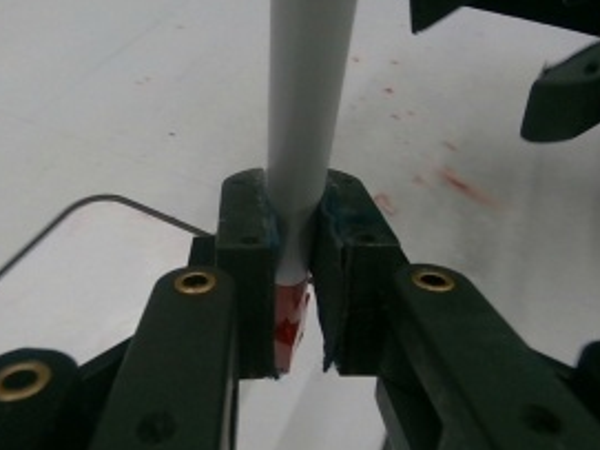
> Find the depth of the white marker. [inches]
3.1
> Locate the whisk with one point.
Can't see any whisk
